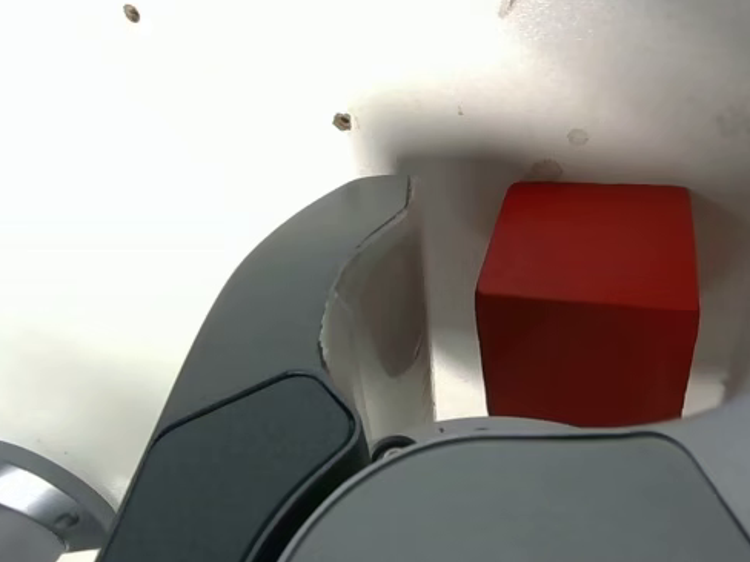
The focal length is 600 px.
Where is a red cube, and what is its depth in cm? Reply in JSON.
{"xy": [590, 300], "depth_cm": 10.4}
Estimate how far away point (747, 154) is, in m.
0.122
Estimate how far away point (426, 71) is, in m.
0.132
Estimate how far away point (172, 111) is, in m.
0.161
